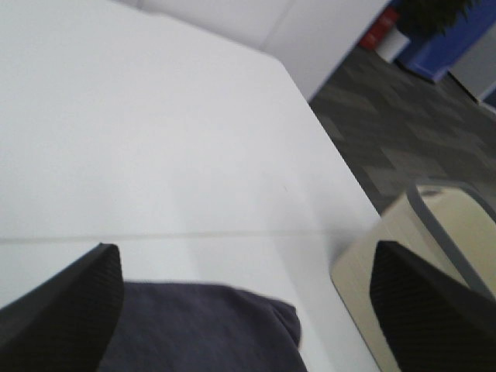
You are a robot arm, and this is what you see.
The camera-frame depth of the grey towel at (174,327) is 0.446 m.
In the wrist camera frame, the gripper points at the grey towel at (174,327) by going down.
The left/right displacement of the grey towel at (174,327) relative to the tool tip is 0.080 m to the left.
